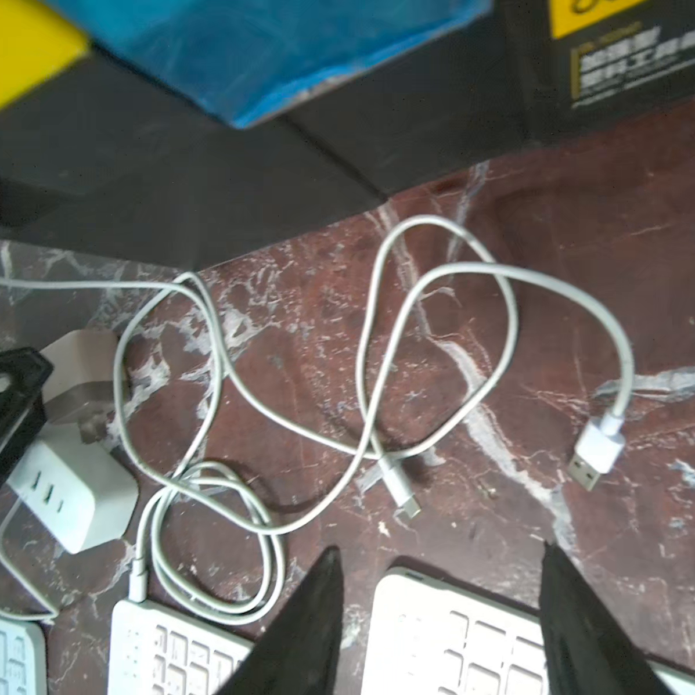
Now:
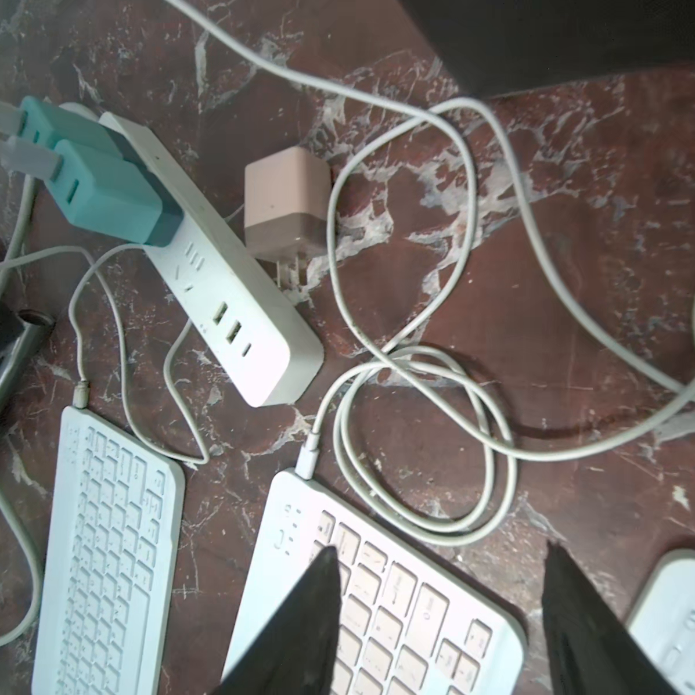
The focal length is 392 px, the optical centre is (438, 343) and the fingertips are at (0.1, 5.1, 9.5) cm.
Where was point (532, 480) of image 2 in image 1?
[297, 547]
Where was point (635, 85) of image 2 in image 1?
[296, 245]
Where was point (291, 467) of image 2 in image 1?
[126, 596]
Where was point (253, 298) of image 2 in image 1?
[60, 460]
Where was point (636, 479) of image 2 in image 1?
[357, 524]
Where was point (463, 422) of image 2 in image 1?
[237, 519]
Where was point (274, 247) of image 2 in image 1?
[70, 413]
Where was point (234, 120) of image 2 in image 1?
[39, 306]
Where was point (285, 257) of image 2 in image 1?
[83, 418]
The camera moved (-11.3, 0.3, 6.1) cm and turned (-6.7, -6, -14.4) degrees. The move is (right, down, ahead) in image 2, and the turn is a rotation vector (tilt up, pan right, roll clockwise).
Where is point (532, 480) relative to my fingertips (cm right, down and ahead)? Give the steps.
Match in image 1: (297, 547)
Lens distortion: small
Without the rotation = (297, 547) rotated by (6.7, 6, 14.4) degrees = (310, 454)
Parallax in x = 310 - 532 = -222 px
Pixels from centre = 310 - 438 = -128 px
Depth = (focal length · move right - pixels from centre · move ahead) / parallax = (392 · (-11.3) - (-128) · 6.1) / (-222) = (-4429.6 - (-780.8)) / (-222) = -3648.8 / (-222) = 16.4 cm
Right of the camera ≈ 3.9 cm
Down from the camera ≈ 5.4 cm
Offset = (right, down, depth) - fingertips = (3.9, 5.4, 16.4) - (0.1, 5.1, 9.5) = (3.8, 0.3, 6.9) cm
Would the fingertips close on that exact spot? no
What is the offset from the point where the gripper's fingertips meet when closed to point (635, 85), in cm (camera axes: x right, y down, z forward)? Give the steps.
Match in image 1: (296, 245)
Lens distortion: small
Without the rotation = (296, 245) rotated by (6.7, 6, 14.4) degrees = (370, 171)
Parallax in x = 370 - 635 = -265 px
Pixels from centre = 370 - 438 = -68 px
Depth = (focal length · move right - pixels from centre · move ahead) / parallax = (392 · (-11.3) - (-68) · 6.1) / (-265) = (-4429.6 - (-414.8)) / (-265) = -4014.8 / (-265) = 15.2 cm
Right of the camera ≈ 7.7 cm
Down from the camera ≈ -9.3 cm
Offset = (right, down, depth) - fingertips = (7.7, -9.3, 15.2) - (0.1, 5.1, 9.5) = (7.6, -14.4, 5.7) cm
Would the fingertips close on that exact spot? no
